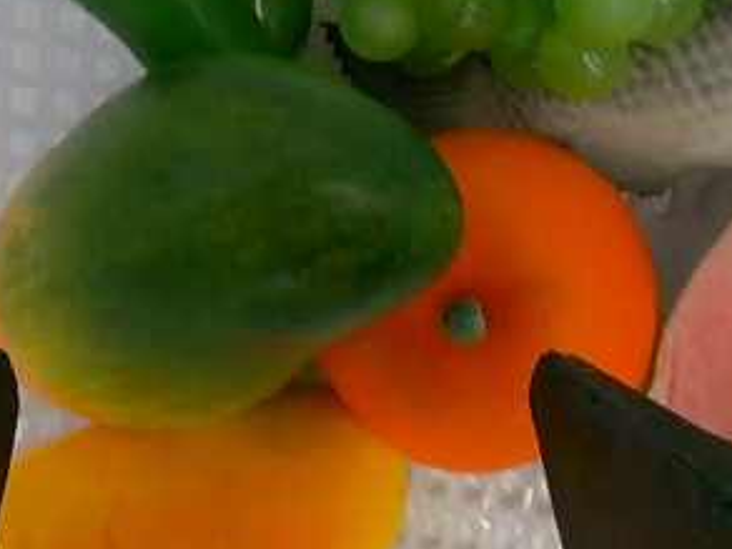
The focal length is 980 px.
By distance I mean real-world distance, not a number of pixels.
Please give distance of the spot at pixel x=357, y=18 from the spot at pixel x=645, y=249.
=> Around 0.078 m, point to point.
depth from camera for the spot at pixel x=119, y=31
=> Around 0.200 m.
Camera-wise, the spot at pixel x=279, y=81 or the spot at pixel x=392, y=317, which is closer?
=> Going with the spot at pixel x=279, y=81.
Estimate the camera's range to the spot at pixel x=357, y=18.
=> Roughly 0.214 m from the viewpoint.
